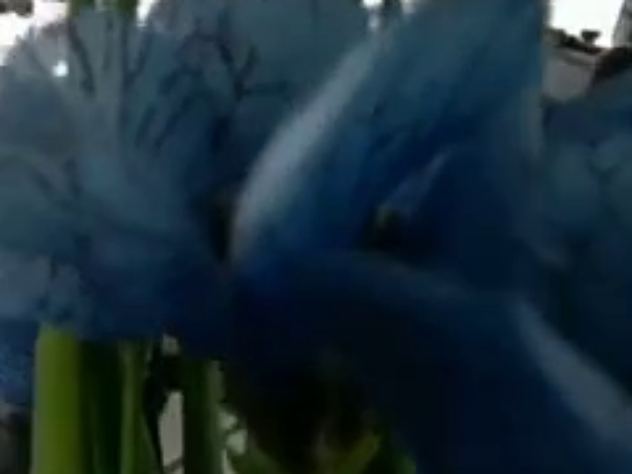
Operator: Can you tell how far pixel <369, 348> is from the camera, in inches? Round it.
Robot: I'd estimate 3 in.
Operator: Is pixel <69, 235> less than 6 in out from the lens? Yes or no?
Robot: yes
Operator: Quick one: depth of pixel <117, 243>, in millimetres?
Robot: Looks like 66 mm.
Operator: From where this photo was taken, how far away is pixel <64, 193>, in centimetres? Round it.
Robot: It's 6 cm away.
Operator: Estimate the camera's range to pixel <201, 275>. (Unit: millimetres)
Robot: Looks like 68 mm.
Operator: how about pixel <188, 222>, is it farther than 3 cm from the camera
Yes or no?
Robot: yes
